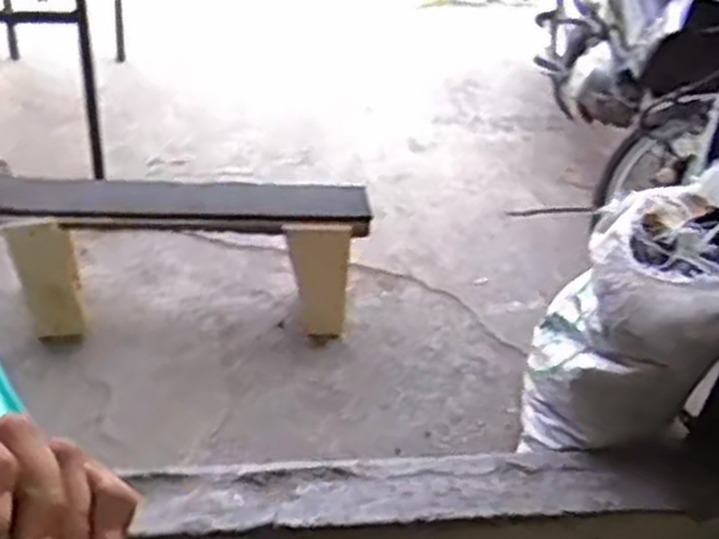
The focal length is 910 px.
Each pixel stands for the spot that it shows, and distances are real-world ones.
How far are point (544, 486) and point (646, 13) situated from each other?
4.065 feet

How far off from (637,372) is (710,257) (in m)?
0.222

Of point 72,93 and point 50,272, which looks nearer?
point 50,272

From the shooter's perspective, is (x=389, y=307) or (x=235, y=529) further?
(x=389, y=307)

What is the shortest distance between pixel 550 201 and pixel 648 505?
1.036 meters

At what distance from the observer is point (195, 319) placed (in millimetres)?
2025

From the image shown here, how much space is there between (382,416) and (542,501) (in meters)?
0.406

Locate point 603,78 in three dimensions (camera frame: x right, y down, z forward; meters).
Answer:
(0.592, -0.463, 2.259)

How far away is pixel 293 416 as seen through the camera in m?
1.806

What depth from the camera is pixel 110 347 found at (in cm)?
198.9

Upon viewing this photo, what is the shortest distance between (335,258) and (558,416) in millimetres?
582

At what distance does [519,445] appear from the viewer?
1647 mm

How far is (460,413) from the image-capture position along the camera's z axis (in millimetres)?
1819

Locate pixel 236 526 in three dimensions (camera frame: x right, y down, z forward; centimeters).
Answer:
(-20.6, 42.9, 149.5)

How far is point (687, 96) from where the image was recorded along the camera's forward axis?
6.180 feet

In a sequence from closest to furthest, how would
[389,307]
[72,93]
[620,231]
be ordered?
[620,231] < [389,307] < [72,93]

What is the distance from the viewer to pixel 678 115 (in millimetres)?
1870

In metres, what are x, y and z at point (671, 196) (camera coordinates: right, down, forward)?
(0.513, -0.119, 1.524)

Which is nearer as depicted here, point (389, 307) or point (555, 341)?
point (555, 341)

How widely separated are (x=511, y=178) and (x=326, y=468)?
3.668 ft

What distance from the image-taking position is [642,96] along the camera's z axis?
2185 mm

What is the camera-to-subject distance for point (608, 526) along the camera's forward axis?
1.517 meters

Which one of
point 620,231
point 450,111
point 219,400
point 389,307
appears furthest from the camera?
point 450,111
